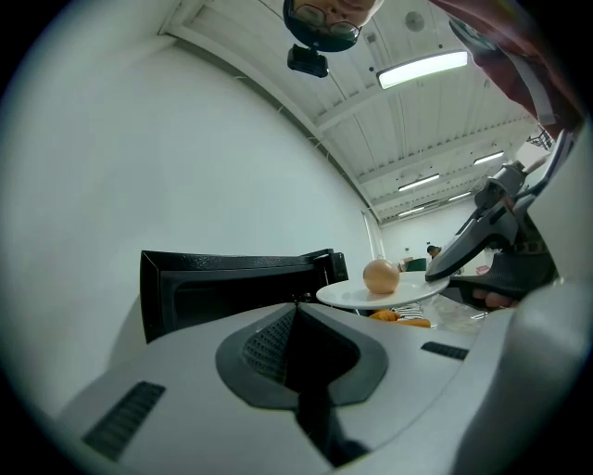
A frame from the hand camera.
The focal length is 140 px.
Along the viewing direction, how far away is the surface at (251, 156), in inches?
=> About 30.3 inches
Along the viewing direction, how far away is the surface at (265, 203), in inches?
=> About 31.7 inches
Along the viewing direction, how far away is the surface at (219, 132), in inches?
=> About 23.8 inches
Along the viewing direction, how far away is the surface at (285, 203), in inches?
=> About 37.3 inches
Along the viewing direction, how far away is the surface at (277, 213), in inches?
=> About 34.2 inches
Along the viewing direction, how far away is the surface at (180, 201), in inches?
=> About 17.5 inches
